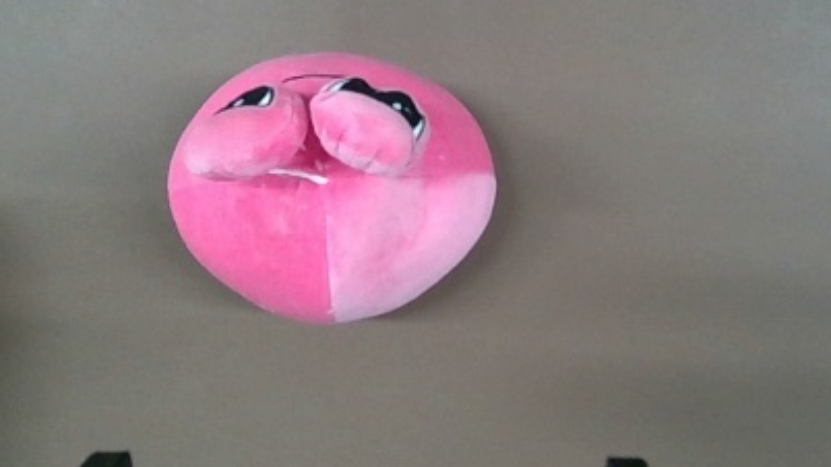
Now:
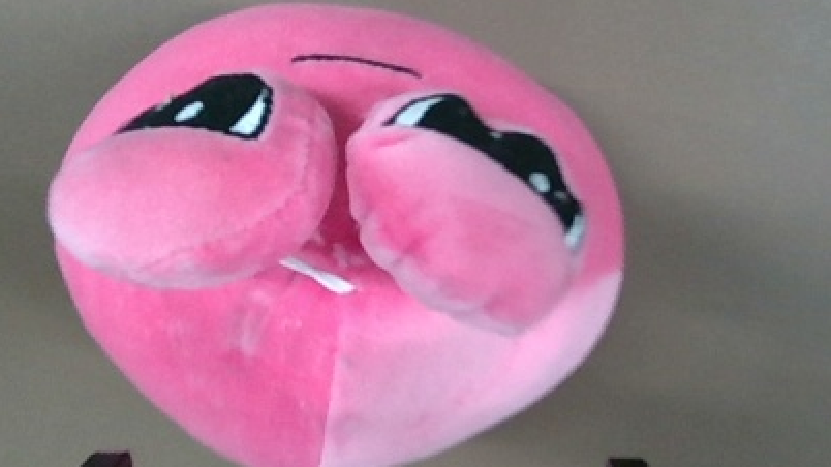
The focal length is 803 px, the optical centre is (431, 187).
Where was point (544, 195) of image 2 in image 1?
[399, 110]
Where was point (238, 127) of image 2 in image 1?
[261, 103]
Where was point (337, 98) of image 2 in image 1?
[306, 91]
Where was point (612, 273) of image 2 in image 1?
[485, 174]
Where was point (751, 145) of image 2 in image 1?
[577, 96]
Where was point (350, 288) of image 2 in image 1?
[326, 180]
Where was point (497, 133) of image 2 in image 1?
[378, 90]
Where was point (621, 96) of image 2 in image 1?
[490, 81]
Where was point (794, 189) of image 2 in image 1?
[610, 117]
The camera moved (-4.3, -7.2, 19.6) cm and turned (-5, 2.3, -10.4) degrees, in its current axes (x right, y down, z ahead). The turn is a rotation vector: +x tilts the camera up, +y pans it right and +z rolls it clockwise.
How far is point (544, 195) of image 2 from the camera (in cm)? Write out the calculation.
In image 1: (399, 110)
Lens distortion: small
Without the rotation = (399, 110) rotated by (5, -2.3, 10.4) degrees = (387, 31)
Disparity in y = 31 - 195 = -164 px
Pixels from centre = 31 - 187 = -156 px
Depth = (focal length * move down - pixels from centre * move ahead) / disparity = (803 * (-7.2) - (-156) * 19.6) / (-164) = (-5781.6 - (-3057.6)) / (-164) = -2724 / (-164) = 16.6 cm
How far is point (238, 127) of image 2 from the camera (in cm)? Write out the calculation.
In image 1: (261, 103)
Lens distortion: small
Without the rotation = (261, 103) rotated by (5, -2.3, 10.4) degrees = (249, -3)
Disparity in y = -3 - 127 = -130 px
Pixels from centre = -3 - 187 = -190 px
Depth = (focal length * move down - pixels from centre * move ahead) / disparity = (803 * (-7.2) - (-190) * 19.6) / (-130) = (-5781.6 - (-3724)) / (-130) = -2057.6 / (-130) = 15.8 cm
